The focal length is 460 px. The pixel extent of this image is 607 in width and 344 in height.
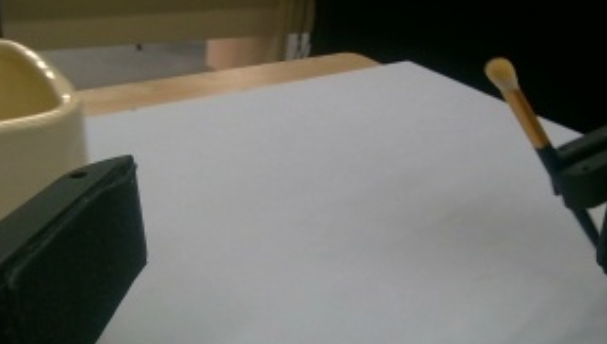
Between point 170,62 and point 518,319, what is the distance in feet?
7.674

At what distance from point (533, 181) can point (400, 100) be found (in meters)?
0.172

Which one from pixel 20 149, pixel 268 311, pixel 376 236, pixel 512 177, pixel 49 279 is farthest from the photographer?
pixel 512 177

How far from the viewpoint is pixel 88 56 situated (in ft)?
7.497

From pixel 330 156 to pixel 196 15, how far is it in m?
1.476

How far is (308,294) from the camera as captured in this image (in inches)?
9.82

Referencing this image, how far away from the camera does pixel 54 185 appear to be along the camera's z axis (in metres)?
0.082

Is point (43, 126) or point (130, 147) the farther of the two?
point (130, 147)

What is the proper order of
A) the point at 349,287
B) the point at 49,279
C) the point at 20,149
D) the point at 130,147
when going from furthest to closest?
the point at 130,147
the point at 349,287
the point at 20,149
the point at 49,279

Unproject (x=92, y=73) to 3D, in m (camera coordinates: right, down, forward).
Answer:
(-0.959, -0.450, 2.130)

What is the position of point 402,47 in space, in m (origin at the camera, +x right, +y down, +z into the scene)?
(0.301, -0.376, 1.381)

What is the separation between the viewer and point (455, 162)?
402mm

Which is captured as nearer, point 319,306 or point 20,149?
point 20,149

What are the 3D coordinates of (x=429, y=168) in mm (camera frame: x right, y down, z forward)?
(107, -3, 386)

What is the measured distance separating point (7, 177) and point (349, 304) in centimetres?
16.9

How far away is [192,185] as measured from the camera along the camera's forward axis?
1.054ft

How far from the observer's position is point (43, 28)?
4.600 ft

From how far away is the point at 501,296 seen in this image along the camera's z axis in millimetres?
266

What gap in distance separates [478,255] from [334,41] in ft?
4.493

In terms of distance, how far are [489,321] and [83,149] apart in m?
0.217

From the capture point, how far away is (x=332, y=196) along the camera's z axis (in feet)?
1.089

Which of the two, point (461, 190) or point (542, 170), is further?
point (542, 170)

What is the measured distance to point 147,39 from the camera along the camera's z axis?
5.323 feet
